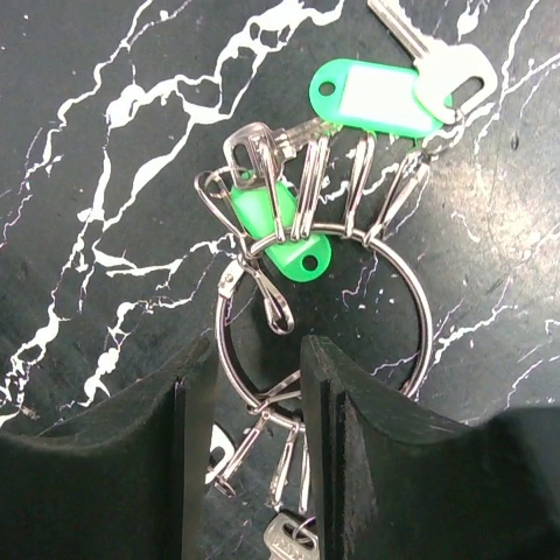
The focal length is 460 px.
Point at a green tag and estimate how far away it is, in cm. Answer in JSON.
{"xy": [368, 96], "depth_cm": 15.9}
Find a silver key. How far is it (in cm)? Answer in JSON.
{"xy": [446, 67], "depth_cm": 15.3}
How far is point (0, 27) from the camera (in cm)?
19.8
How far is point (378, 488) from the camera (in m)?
0.06
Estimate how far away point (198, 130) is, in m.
0.18
